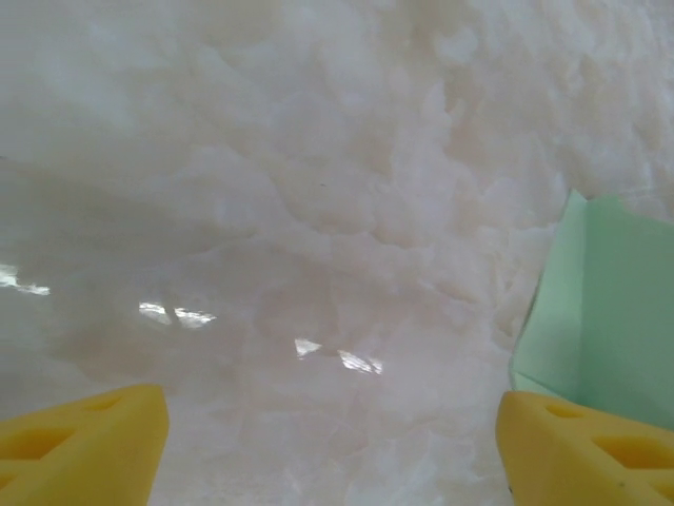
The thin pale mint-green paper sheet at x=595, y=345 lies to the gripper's right.
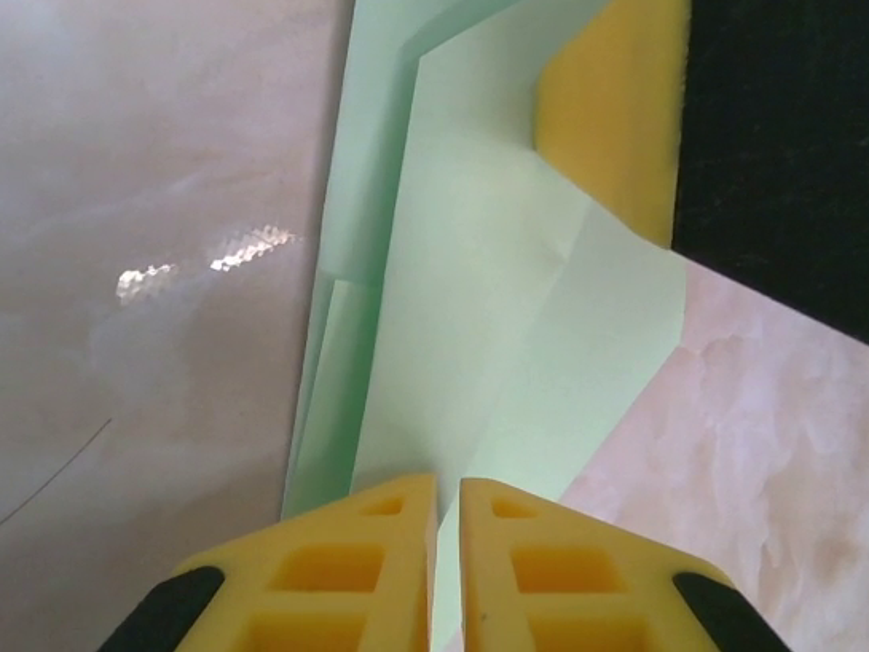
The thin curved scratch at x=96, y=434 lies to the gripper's left.
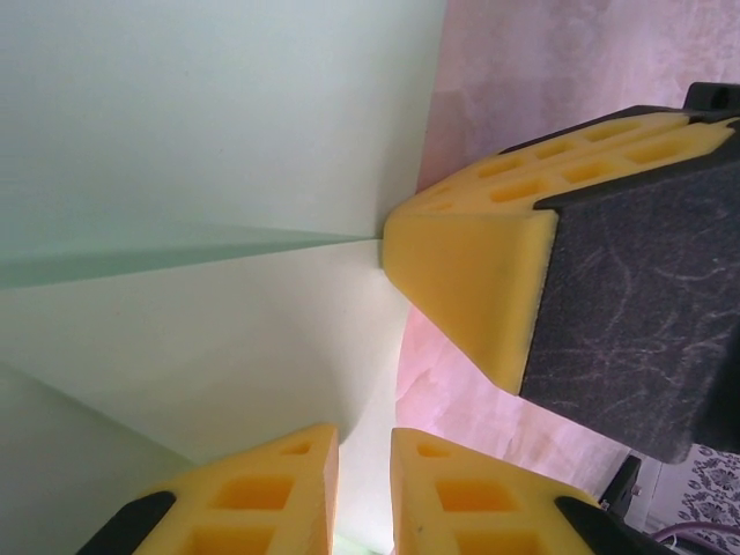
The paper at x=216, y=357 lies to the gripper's left.
